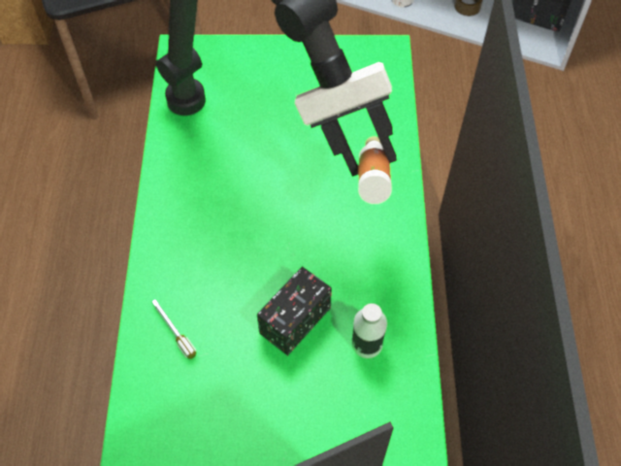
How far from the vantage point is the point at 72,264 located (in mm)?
2282

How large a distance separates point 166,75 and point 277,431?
2.343 ft

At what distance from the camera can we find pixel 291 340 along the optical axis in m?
1.298

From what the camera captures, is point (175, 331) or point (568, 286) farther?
point (568, 286)

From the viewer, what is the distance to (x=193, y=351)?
1320 millimetres

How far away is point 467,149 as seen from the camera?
1937mm

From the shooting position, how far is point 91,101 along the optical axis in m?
2.493

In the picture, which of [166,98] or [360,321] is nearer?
[360,321]

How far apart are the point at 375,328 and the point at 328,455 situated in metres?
0.472

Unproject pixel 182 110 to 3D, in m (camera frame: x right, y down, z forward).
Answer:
(-0.258, -0.248, 1.587)

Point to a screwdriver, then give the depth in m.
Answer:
(179, 338), 1.332 m

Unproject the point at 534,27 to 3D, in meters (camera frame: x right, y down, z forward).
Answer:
(0.787, -0.722, 2.761)

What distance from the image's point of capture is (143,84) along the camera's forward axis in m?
2.640

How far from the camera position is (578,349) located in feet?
7.041

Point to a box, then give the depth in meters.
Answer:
(294, 310), 1.291 meters

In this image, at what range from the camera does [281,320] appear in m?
1.281

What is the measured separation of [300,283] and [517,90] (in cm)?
55.6

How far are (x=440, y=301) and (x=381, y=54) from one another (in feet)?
2.657

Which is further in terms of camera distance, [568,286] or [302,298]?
[568,286]
